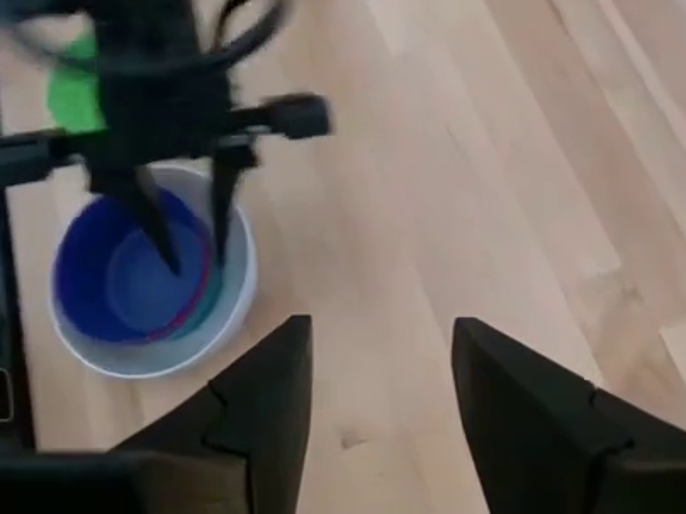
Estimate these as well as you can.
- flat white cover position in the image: Flat white cover not visible.
